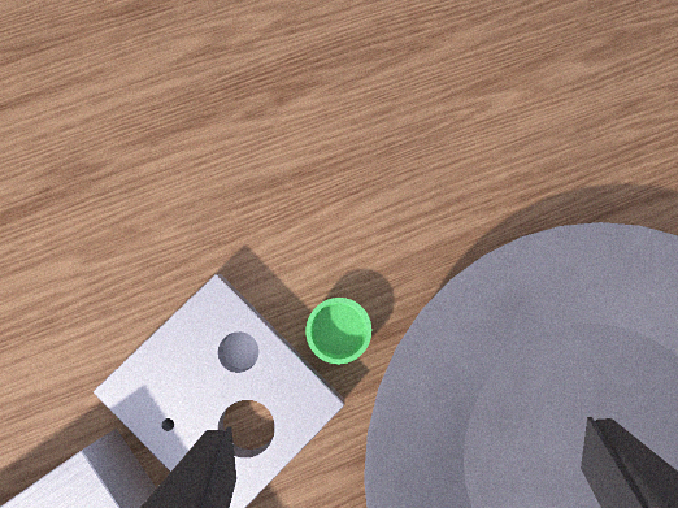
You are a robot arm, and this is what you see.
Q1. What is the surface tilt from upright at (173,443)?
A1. 90°

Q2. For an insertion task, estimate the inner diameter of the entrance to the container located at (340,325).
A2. 2.6 cm

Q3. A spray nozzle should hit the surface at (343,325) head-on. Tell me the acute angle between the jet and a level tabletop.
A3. 90°

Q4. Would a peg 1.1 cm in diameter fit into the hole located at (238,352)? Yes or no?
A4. Yes

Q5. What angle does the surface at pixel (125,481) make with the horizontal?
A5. 90°

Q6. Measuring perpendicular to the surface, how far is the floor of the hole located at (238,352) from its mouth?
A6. 1.4 cm

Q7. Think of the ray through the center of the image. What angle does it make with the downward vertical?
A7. 3°

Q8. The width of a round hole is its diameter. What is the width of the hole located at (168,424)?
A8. 0.6 cm

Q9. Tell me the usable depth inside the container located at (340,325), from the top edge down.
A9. 1.0 cm

